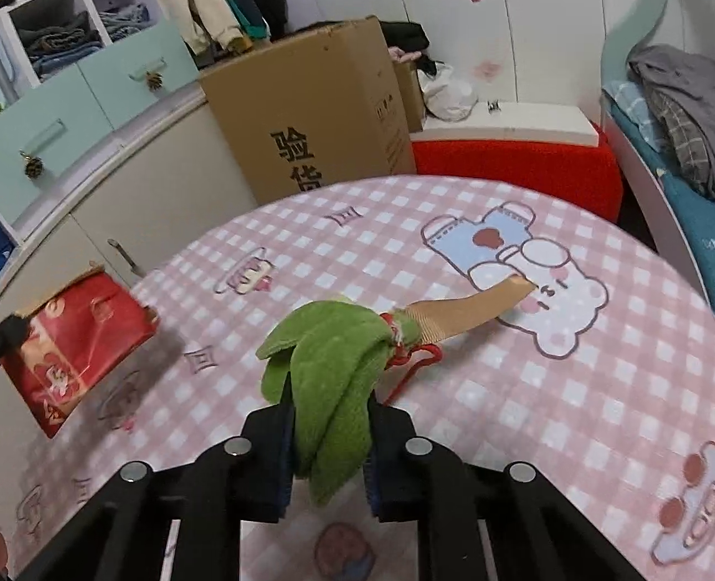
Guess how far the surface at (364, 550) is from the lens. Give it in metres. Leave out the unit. 0.116
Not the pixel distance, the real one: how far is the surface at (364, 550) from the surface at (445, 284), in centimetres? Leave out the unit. 15.3
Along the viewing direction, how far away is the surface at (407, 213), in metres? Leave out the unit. 0.259
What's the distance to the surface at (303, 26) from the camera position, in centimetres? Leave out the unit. 108.1
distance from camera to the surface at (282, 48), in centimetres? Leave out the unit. 62.2
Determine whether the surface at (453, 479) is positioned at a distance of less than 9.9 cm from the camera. yes
